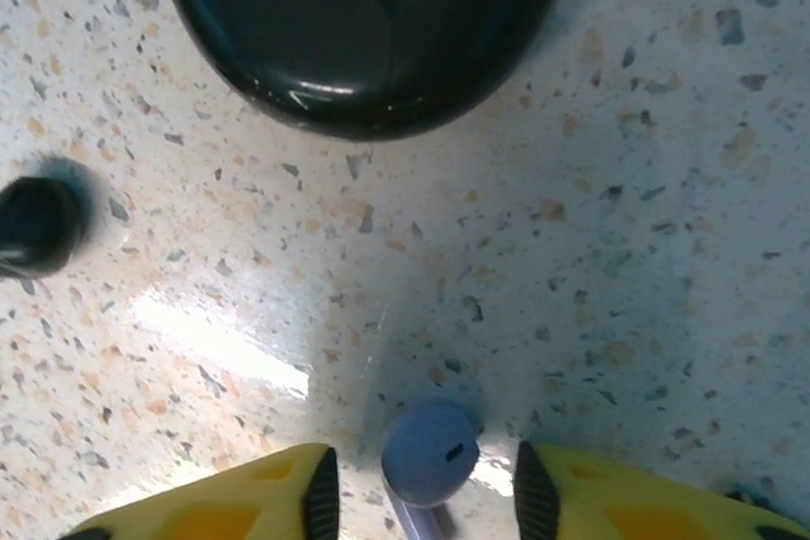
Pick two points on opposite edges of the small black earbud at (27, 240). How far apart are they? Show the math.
Real size ≈ 1.7 cm
Edge pixels: (27, 176), (27, 277)
Size in the image = 277 - 176 = 101 px
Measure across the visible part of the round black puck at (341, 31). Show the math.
Real size ≈ 4.2 cm
Edge pixels: (187, 31), (537, 31)
Size in the image = 537 - 187 = 350 px
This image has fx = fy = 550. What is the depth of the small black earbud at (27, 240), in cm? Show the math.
Distance from the camera = focal length · real size / size in the image = 550 · 1.7 / 101 = 9.3 cm
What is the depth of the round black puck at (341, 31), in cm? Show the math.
Distance from the camera = focal length · real size / size in the image = 550 · 4.2 / 350 = 6.6 cm
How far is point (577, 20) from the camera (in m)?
0.074
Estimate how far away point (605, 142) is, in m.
0.077
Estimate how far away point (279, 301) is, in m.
0.094
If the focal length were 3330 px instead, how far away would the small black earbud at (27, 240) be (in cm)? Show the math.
Distance from the camera = focal length · real size / size in the image = 3330 · 1.7 / 101 = 56.0 cm
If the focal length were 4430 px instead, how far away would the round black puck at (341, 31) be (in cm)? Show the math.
Distance from the camera = focal length · real size / size in the image = 4430 · 4.2 / 350 = 53.2 cm
